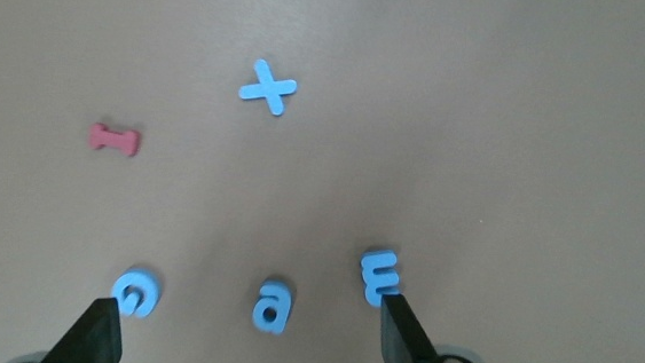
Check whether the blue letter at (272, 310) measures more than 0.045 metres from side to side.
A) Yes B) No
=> B)
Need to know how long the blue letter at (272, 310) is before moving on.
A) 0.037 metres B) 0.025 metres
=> A)
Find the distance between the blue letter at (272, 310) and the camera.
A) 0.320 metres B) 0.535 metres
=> A)
